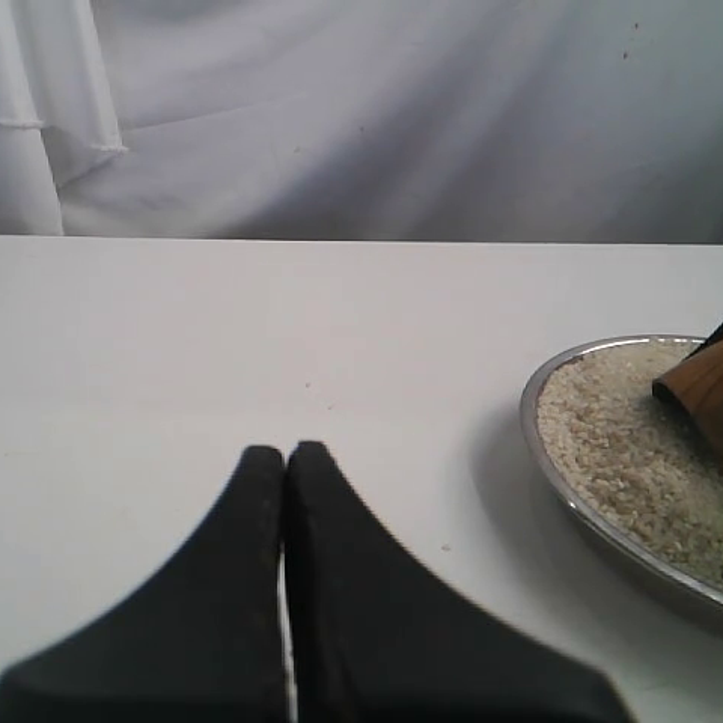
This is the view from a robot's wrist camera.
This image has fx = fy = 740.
Do the fingers need to come up or go down in the wrist cam's view to aim at the plate located at (719,610)? down
find the forward offset of the plate located at (719,610) from the fingertips along the approach axis
I need it in cm. Digits only. 12.9
Where is the plate located at (719,610) left-right relative to the gripper fingers, and how far (cm)? right 16.6
